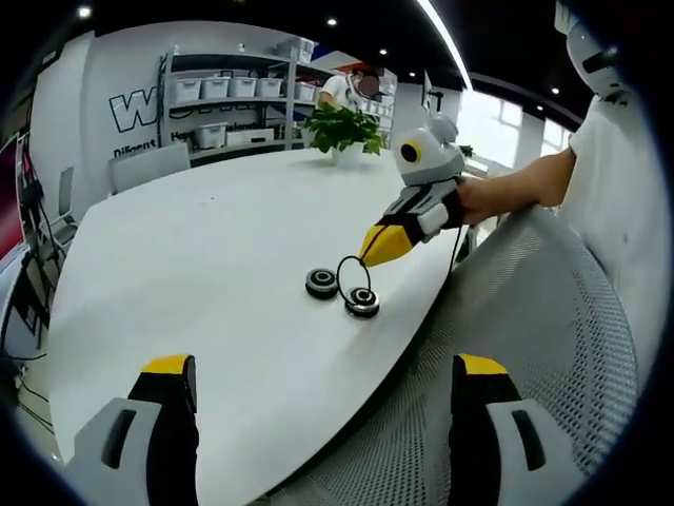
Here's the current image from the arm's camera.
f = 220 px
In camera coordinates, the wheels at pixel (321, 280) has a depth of twenty-eight centimetres.
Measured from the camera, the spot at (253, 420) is fifteen centimetres away.
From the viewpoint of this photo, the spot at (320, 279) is twenty-eight centimetres away.
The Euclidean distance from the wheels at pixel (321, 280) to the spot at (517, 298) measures twenty-four centimetres.
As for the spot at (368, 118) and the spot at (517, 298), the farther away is the spot at (368, 118).
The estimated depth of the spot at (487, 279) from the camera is twenty-five centimetres.
